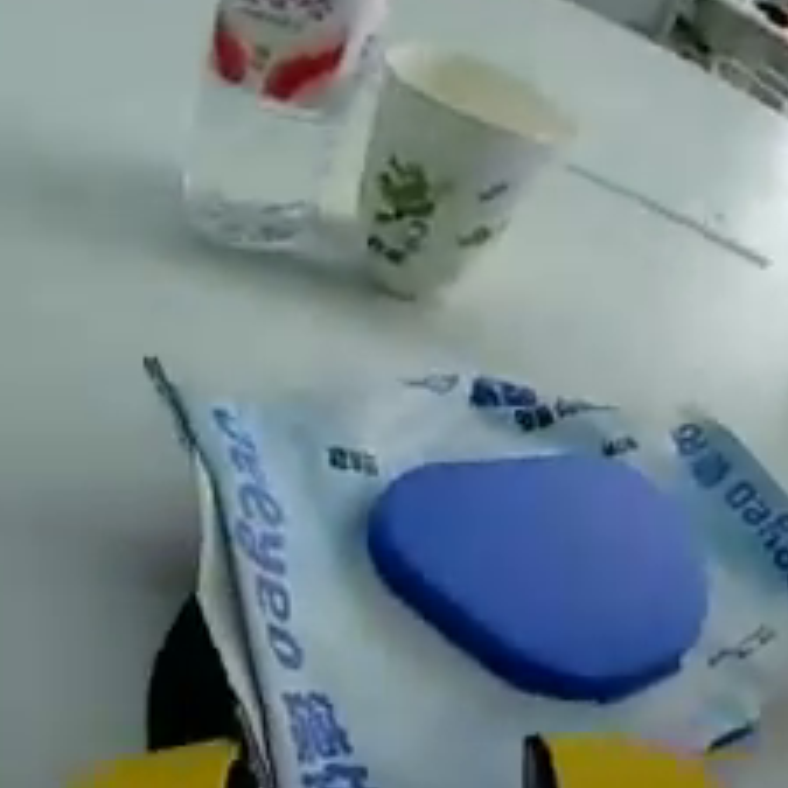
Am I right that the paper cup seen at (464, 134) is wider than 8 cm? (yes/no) No.
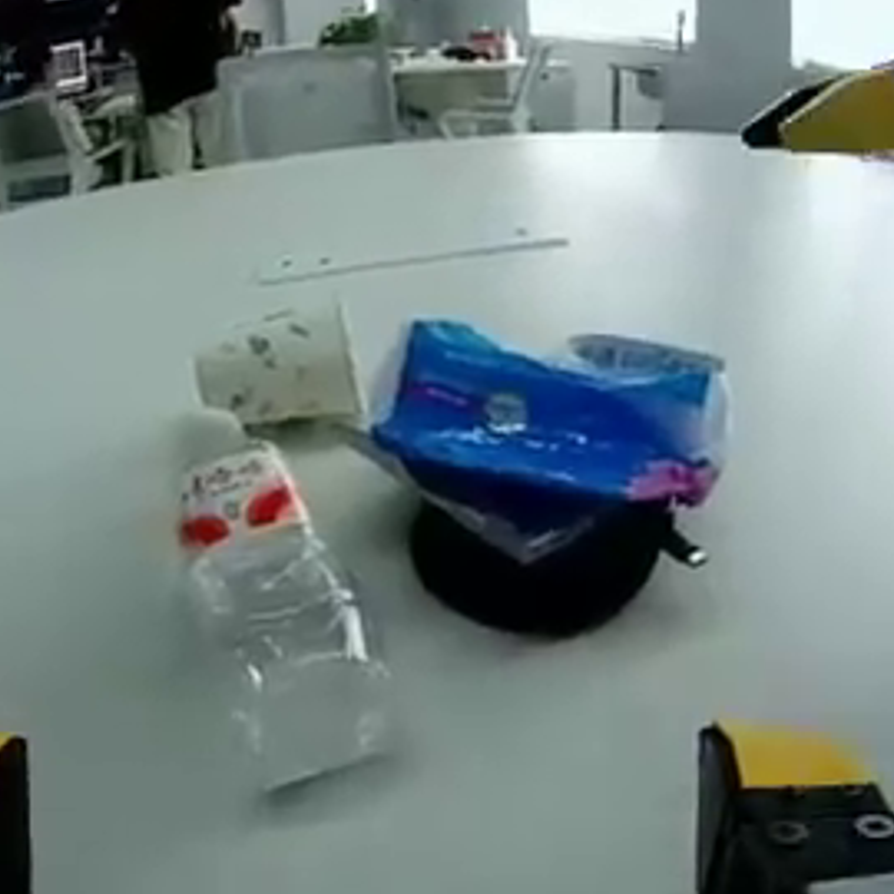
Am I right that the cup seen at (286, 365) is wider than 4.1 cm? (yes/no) Yes.
